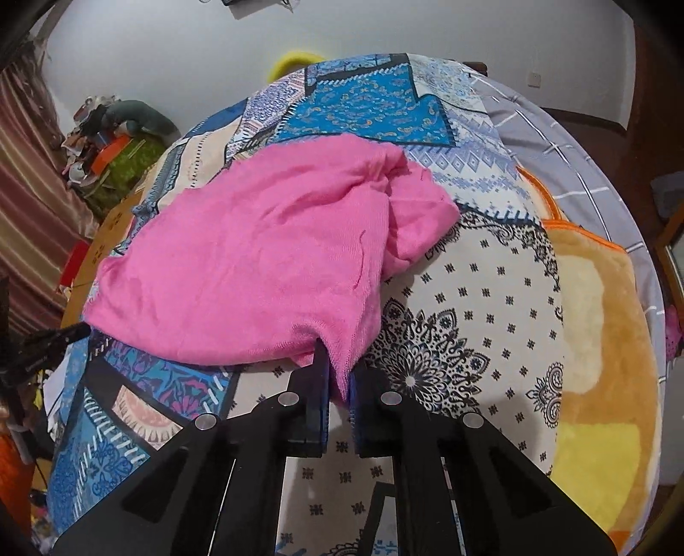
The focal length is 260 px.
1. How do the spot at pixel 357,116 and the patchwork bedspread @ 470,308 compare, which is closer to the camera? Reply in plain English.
Measured from the camera, the closer of the spot at pixel 357,116 and the patchwork bedspread @ 470,308 is the patchwork bedspread @ 470,308.
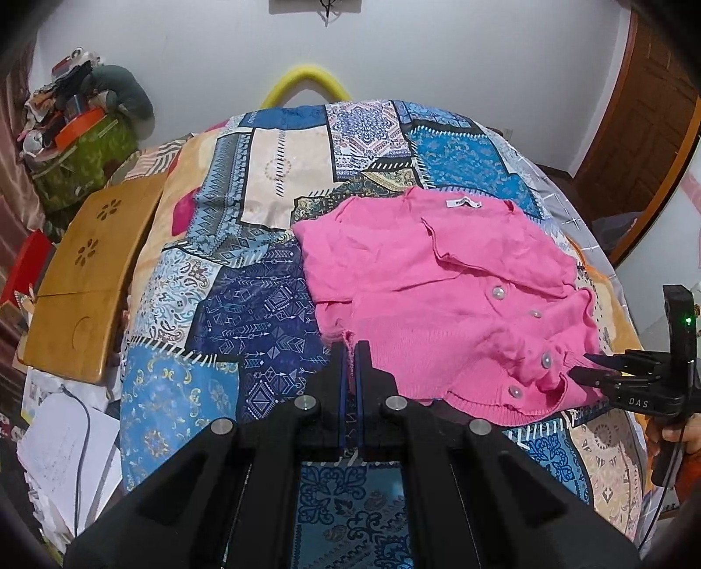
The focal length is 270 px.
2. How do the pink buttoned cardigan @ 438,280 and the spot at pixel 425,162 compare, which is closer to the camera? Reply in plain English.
Measured from the camera, the closer of the pink buttoned cardigan @ 438,280 and the spot at pixel 425,162 is the pink buttoned cardigan @ 438,280.
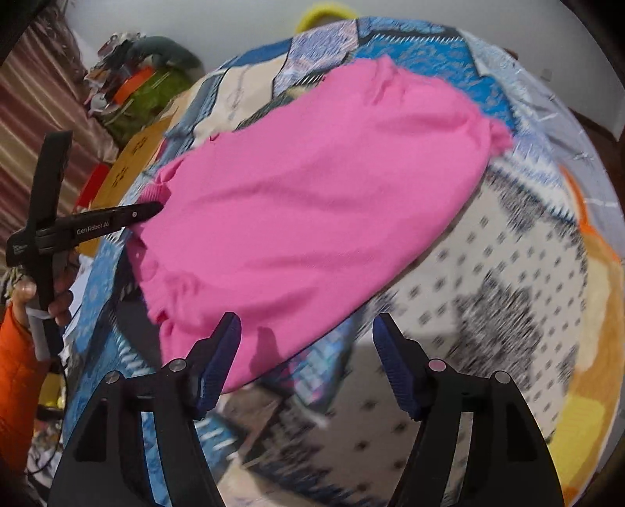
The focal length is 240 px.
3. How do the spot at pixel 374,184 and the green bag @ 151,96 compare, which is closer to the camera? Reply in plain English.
Measured from the camera, the closer of the spot at pixel 374,184 and the green bag @ 151,96 is the spot at pixel 374,184.
